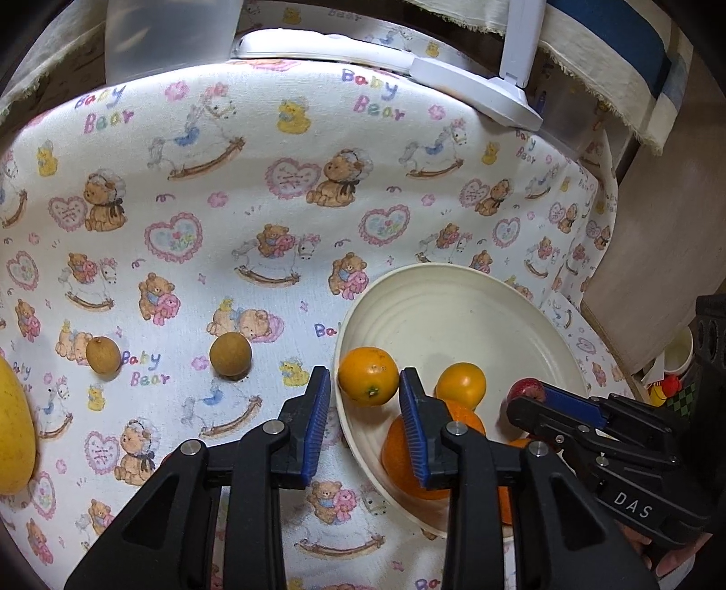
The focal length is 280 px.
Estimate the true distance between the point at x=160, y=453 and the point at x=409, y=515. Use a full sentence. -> Going straight from the point at x=160, y=453 to the point at x=409, y=515 covers 12.7 cm.
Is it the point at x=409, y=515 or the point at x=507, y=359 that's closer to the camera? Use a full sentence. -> When the point at x=409, y=515 and the point at x=507, y=359 are compared by distance to the camera, the closer is the point at x=409, y=515.
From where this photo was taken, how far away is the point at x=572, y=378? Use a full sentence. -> The picture puts the point at x=572, y=378 at a depth of 17.3 cm.
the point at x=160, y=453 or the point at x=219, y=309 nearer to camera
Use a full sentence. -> For the point at x=160, y=453 versus the point at x=219, y=309, closer to the camera is the point at x=160, y=453.
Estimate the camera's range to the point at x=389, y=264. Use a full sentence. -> Seen from the camera, the point at x=389, y=264 lies at a depth of 20.9 cm.
